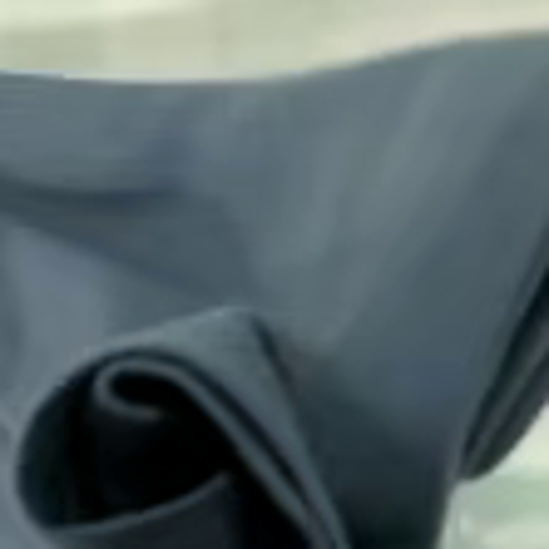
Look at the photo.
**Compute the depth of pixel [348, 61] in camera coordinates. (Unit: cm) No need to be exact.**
Roughly 32 cm.

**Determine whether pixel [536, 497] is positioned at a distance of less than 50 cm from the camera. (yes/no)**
Yes.

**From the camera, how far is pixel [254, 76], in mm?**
Roughly 331 mm.

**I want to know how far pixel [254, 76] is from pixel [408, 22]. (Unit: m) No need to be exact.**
Roughly 0.05 m.

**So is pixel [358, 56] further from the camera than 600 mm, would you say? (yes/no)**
No.

